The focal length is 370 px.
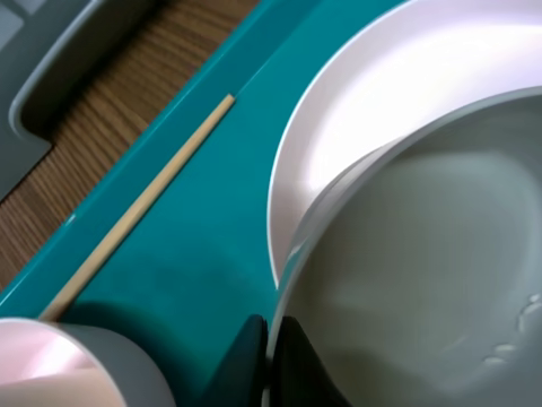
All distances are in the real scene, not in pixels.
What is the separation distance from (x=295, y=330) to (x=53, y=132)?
0.649ft

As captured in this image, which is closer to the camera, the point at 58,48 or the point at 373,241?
the point at 373,241

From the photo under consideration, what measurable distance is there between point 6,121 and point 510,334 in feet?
0.811

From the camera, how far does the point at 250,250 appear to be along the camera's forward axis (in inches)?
6.69

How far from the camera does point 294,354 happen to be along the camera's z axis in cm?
7.1

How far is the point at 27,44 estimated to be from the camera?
6.44 inches

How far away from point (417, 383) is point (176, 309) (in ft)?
0.358

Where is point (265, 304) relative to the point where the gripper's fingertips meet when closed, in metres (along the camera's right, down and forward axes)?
(-0.002, 0.011, 0.069)

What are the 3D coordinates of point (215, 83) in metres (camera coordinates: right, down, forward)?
(-0.027, -0.059, 0.179)

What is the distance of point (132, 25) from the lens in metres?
0.205

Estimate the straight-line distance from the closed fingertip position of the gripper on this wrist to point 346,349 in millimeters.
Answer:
65

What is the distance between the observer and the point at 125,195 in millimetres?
182

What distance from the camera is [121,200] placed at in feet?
0.599

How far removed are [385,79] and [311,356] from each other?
124 mm

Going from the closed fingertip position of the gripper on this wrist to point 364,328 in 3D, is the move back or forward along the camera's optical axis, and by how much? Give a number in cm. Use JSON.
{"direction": "forward", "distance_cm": 5.5}

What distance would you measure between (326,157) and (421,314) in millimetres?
76

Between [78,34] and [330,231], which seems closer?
[330,231]

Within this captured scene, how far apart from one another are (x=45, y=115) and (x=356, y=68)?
0.170m

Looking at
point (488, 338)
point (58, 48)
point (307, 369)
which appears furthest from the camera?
point (58, 48)

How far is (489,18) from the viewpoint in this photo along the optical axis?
0.148 metres

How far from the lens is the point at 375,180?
0.490 ft

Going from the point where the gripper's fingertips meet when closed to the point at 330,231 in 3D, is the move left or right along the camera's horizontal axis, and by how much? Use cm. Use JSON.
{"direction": "right", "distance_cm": 2.5}

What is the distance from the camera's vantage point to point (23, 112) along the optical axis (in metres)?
0.185

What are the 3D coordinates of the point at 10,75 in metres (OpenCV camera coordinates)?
(-0.121, -0.060, 0.168)

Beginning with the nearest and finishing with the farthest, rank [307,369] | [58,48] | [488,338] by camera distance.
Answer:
[307,369] → [488,338] → [58,48]

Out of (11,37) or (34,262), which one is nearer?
(11,37)

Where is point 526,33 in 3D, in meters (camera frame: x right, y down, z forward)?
(0.103, -0.068, 0.145)
